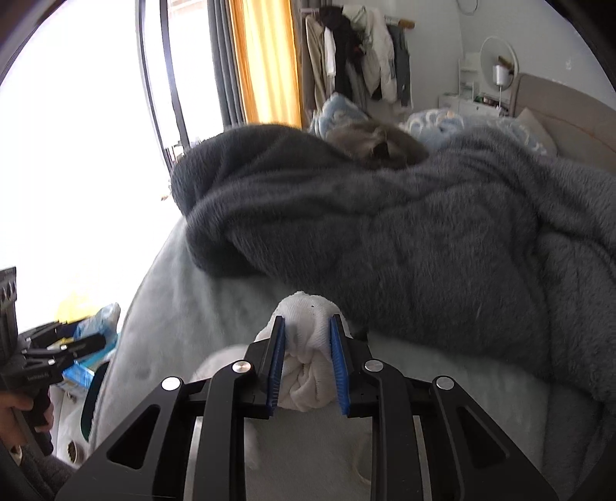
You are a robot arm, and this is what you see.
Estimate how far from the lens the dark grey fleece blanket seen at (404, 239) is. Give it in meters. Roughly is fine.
0.21m
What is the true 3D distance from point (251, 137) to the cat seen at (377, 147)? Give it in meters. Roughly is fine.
0.19m
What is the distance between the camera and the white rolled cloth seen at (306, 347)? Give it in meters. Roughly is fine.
0.11m
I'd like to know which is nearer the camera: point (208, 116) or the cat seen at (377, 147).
the cat seen at (377, 147)
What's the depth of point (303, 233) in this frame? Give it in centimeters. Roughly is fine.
22cm
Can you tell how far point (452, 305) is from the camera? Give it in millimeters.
170mm
